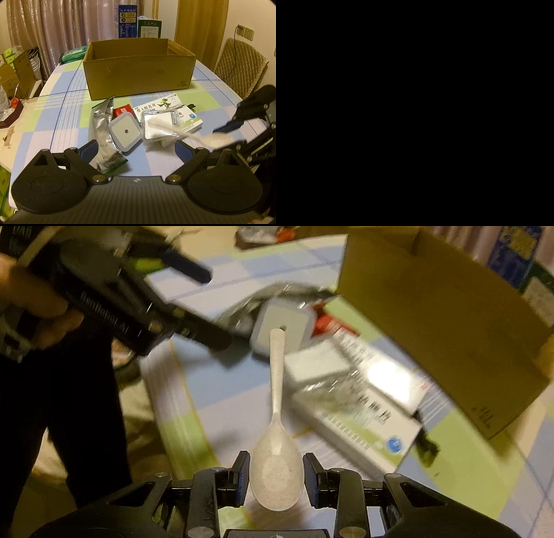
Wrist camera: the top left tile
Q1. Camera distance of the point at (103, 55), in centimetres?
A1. ~48.4 cm

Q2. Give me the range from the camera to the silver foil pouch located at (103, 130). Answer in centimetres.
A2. ~22.0 cm

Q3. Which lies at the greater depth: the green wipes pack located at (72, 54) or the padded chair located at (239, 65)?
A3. The padded chair

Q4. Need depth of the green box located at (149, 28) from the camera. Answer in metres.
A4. ~0.555 m

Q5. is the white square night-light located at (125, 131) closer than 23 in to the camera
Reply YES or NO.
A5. YES

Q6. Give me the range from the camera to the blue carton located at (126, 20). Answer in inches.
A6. ~20.2 in

